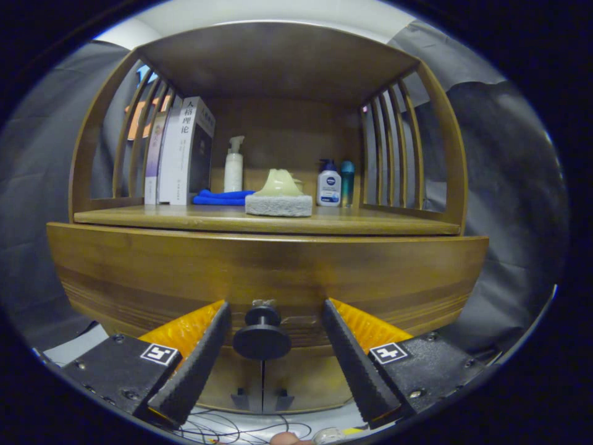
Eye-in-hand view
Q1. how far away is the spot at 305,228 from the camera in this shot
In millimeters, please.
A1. 151

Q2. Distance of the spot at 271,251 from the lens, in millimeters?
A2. 134

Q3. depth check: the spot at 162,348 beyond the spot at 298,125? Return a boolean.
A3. False

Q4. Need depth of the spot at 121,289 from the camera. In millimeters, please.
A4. 119

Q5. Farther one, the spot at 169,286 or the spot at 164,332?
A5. spot at 169,286

